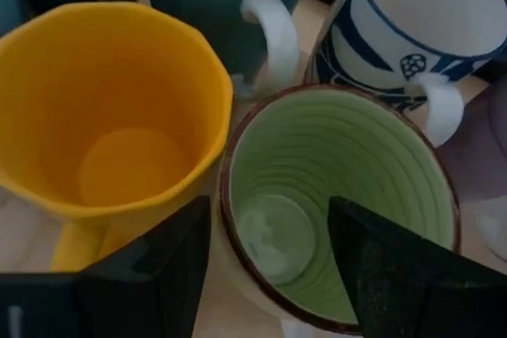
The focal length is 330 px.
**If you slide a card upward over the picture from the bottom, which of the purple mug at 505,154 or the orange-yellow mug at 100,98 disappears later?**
The orange-yellow mug

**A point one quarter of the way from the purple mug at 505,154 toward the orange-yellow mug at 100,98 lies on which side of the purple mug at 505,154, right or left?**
Left

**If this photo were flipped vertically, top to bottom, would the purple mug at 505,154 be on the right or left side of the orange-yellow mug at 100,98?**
Right

